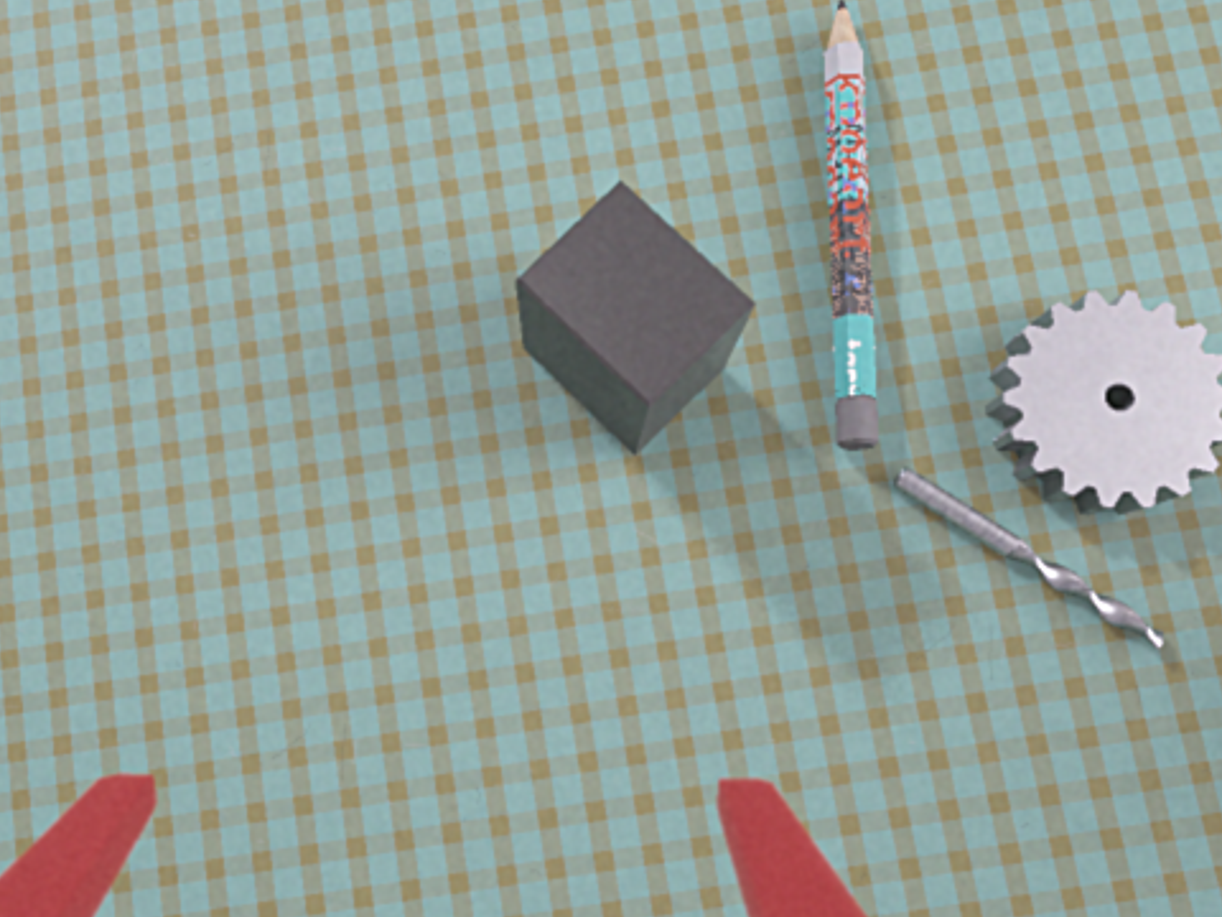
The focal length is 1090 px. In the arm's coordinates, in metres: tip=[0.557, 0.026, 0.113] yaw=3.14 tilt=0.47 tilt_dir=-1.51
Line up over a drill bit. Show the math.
Drill bit: at (1019, 551)
Where the gripper would land: (508, 738)
Error right in the image ≈ 0.126 m
Error up in the image ≈ 0.045 m
Image right, in the arm's axes = (cos(yaw), sin(yaw)) = (cos(3.14), sin(3.14)) = (-1.000, 0.002)
Image up, in the arm's axes = (-sin(yaw), cos(yaw)) = (-0.002, -1.000)
Move = error right * image right + error up * image up = 0.126 * (-1.000, 0.002) + 0.045 * (-0.002, -1.000) = (-0.126, -0.045) m
Target = tip + move = (0.557, 0.026) + (-0.126, -0.045) = (0.431, -0.019) m
Distance to move = sqrt((-0.126)^2 + (-0.045)^2) = 0.134 m
Already lined up (within 0.02 m)? 0.134 >= 0.02, so no
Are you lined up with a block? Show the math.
Block: at (630, 317)
Where the gripper would land: (508, 738)
Error right in the image ≈ 0.030 m
Error up in the image ≈ 0.091 m
Image right, in the arm's axes = (cos(yaw), sin(yaw)) = (cos(3.14), sin(3.14)) = (-1.000, 0.002)
Image up, in the arm's axes = (-sin(yaw), cos(yaw)) = (-0.002, -1.000)
Move = error right * image right + error up * image up = 0.030 * (-1.000, 0.002) + 0.091 * (-0.002, -1.000) = (-0.030, -0.091) m
Target = tip + move = (0.557, 0.026) + (-0.030, -0.091) = (0.527, -0.065) m
Distance to move = sqrt((-0.030)^2 + (-0.091)^2) = 0.096 m
Lined up (within 0.02 m)? 0.096 >= 0.02, so no
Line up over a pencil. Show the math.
Pencil: at (849, 240)
Where the gripper would land: (508, 738)
Error right in the image ≈ 0.088 m
Error up in the image ≈ 0.125 m
Image right, in the arm's axes = (cos(yaw), sin(yaw)) = (cos(3.14), sin(3.14)) = (-1.000, 0.002)
Image up, in the arm's axes = (-sin(yaw), cos(yaw)) = (-0.002, -1.000)
Move = error right * image right + error up * image up = 0.088 * (-1.000, 0.002) + 0.125 * (-0.002, -1.000) = (-0.088, -0.125) m
Target = tip + move = (0.557, 0.026) + (-0.088, -0.125) = (0.469, -0.099) m
Distance to move = sqrt((-0.088)^2 + (-0.125)^2) = 0.153 m
Already lined up (within 0.02 m)? 0.153 >= 0.02, so no
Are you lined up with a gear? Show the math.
Gear: at (1139, 390)
Where the gripper would land: (508, 738)
Error right in the image ≈ 0.154 m
Error up in the image ≈ 0.083 m
Image right, in the arm's axes = (cos(yaw), sin(yaw)) = (cos(3.14), sin(3.14)) = (-1.000, 0.002)
Image up, in the arm's axes = (-sin(yaw), cos(yaw)) = (-0.002, -1.000)
Move = error right * image right + error up * image up = 0.154 * (-1.000, 0.002) + 0.083 * (-0.002, -1.000) = (-0.154, -0.083) m
Target = tip + move = (0.557, 0.026) + (-0.154, -0.083) = (0.403, -0.057) m
Distance to move = sqrt((-0.154)^2 + (-0.083)^2) = 0.175 m
Lined up (within 0.02 m)? 0.175 >= 0.02, so no
